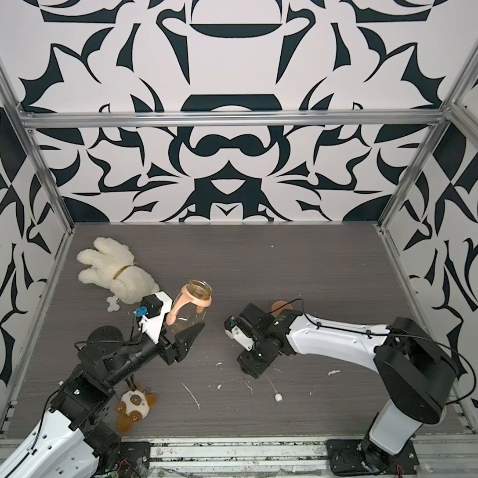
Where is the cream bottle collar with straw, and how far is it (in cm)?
(278, 396), 83.5 cm
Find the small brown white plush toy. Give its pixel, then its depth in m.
(135, 405), 0.805 m
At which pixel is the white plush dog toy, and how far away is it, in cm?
(113, 267), 98.0 cm
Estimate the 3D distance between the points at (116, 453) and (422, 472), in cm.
66.7
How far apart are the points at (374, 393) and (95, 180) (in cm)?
104.7
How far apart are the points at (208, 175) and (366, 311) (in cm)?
65.6
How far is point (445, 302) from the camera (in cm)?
96.4
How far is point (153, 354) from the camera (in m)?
0.62
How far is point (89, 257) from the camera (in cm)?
98.6
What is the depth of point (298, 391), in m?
0.86
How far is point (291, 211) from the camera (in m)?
1.24
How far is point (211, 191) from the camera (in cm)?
116.1
